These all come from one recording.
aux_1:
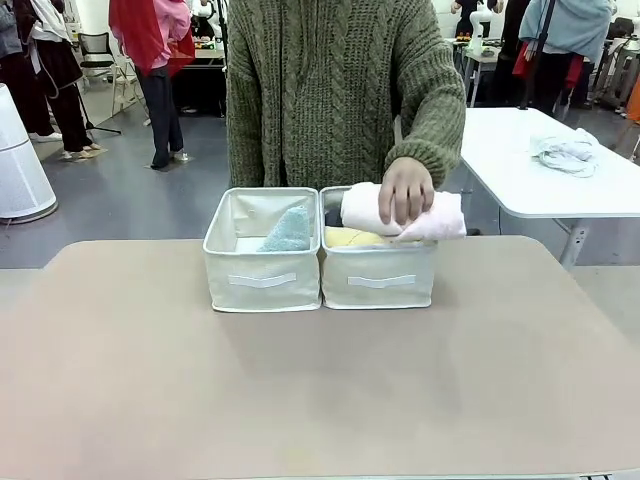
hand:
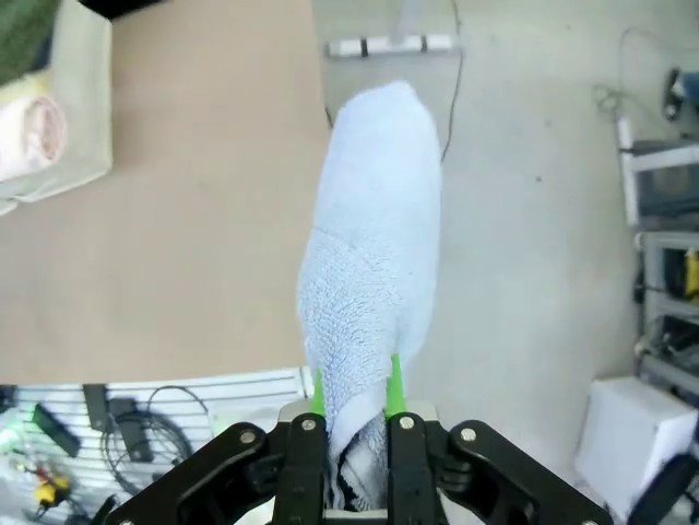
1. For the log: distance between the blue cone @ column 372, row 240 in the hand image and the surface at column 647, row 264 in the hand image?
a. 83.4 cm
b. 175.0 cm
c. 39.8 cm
b
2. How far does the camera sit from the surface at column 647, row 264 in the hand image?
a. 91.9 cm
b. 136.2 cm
b
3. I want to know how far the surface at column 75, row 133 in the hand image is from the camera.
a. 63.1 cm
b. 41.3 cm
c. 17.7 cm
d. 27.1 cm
b
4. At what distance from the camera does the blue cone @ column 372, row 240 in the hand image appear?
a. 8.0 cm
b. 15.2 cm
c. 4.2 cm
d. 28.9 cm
b
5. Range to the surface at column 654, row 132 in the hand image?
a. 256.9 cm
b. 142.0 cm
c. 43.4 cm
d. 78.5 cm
b
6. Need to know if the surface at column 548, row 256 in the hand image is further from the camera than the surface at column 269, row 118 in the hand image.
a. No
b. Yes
b
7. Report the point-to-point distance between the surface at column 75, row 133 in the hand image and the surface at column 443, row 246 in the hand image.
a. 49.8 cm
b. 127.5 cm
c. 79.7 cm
b
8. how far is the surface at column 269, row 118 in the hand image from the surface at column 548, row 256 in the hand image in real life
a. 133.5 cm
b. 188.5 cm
a
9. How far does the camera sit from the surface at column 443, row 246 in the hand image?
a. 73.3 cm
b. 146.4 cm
b
